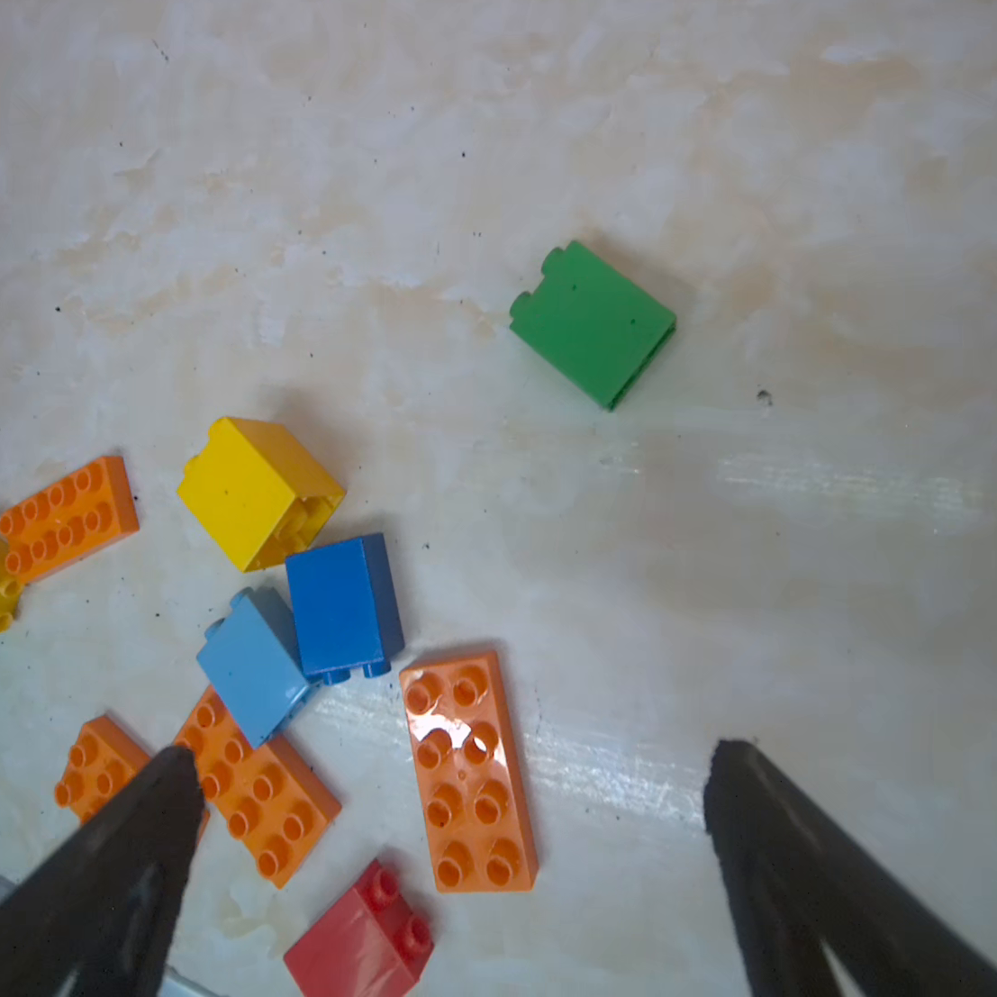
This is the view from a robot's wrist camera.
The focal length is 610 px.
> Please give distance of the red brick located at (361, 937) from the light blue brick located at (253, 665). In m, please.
0.087
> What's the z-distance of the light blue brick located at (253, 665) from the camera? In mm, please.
212
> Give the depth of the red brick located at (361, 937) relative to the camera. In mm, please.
192
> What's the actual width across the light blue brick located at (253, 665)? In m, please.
0.036
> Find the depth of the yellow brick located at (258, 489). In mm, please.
197
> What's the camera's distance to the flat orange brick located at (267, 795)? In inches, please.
8.4
